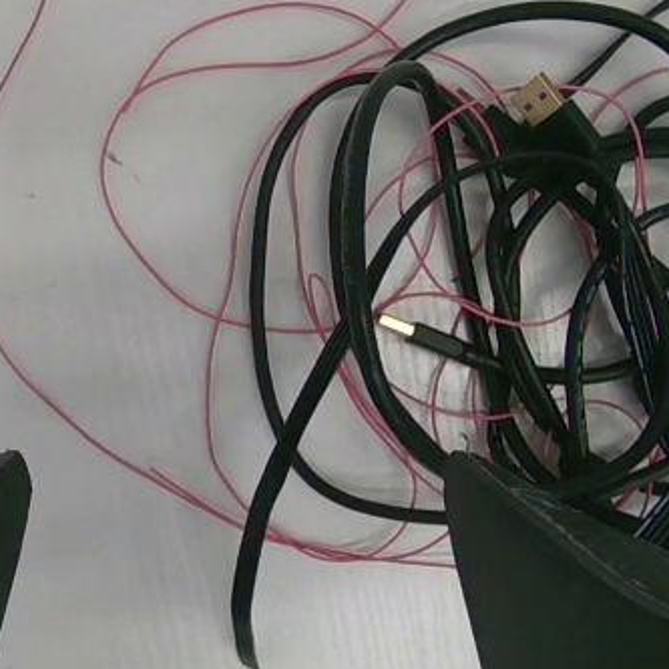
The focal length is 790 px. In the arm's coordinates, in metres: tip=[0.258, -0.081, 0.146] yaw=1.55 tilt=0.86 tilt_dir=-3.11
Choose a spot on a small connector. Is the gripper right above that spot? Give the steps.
Small connector: at (539, 97)
Spot straight below the gripper: (263, 419)
Offset right in the picture ≈ 0.087 m
Offset up in the picture ≈ 0.102 m
Picture right, in the arm's axes = (cos(yaw), sin(yaw)) = (cos(1.55), sin(1.55)) = (0.021, 1.000)
Picture up, in the arm's axes = (-sin(yaw), cos(yaw)) = (-1.000, 0.021)
Move = offset right × picture right + offset up × picture up = 0.087 × (0.021, 1.000) + 0.102 × (-1.000, 0.021) = (-0.100, 0.089) m
Target = tip + move = (0.258, -0.081) + (-0.100, 0.089) = (0.158, 0.008) m
Distance to move = √((-0.100)² + 0.089²) = 0.134 m
Lined up (within 0.02 m)? 0.134 ≥ 0.02, so no
